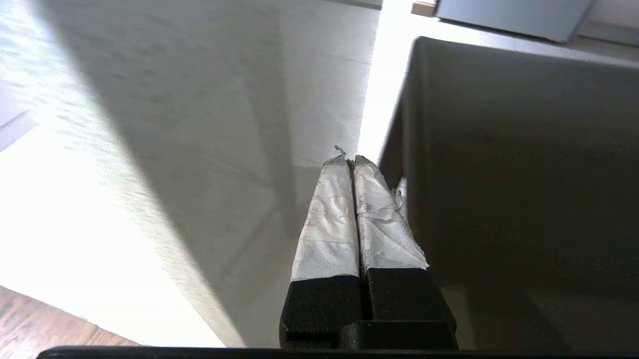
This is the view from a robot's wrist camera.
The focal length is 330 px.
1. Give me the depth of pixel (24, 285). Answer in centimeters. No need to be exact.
The camera is 72cm from pixel (24, 285).
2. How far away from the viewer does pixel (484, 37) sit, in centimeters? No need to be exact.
Depth: 153cm.
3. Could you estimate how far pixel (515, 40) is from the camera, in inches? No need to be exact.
About 61in from the camera.
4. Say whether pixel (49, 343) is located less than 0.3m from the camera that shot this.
no
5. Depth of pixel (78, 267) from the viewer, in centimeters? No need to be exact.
I'd estimate 75cm.
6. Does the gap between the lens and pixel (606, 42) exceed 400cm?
no
